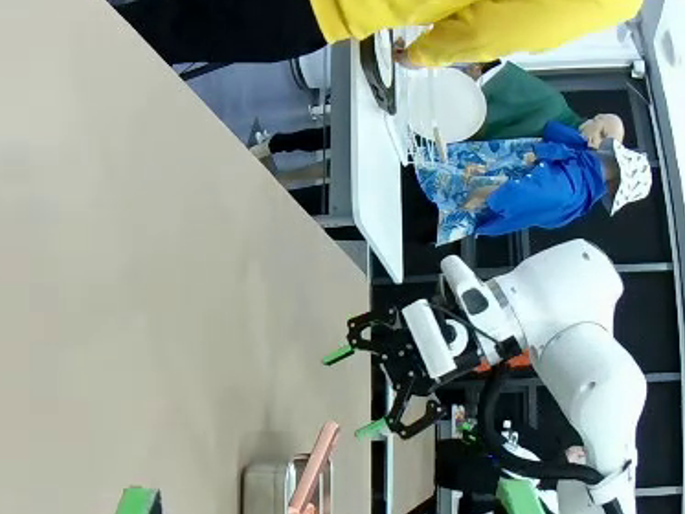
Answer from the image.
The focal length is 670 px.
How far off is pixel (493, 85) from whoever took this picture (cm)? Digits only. 222.2
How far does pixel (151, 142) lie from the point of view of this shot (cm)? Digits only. 54.7
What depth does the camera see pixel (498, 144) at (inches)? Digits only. 79.3
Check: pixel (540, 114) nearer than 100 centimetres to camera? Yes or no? No
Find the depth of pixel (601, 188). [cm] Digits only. 190.5
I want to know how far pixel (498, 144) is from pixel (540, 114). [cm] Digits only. 27.2
